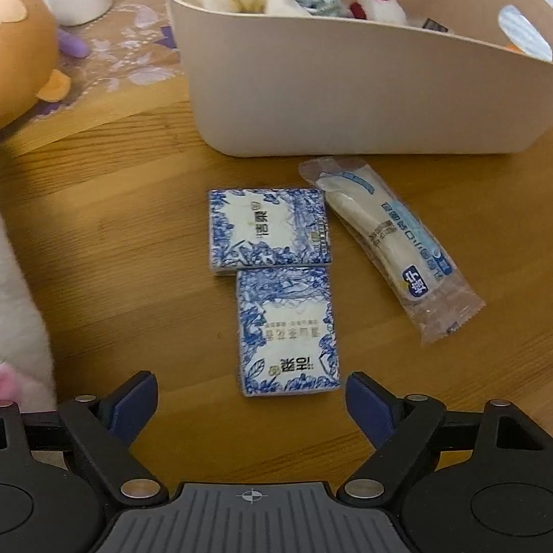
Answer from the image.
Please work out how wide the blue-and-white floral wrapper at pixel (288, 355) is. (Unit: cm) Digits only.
4.4
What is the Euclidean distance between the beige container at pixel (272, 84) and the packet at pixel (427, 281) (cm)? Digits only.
12.5
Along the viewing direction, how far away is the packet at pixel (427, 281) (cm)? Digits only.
18.4
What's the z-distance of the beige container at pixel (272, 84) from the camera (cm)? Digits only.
15.5
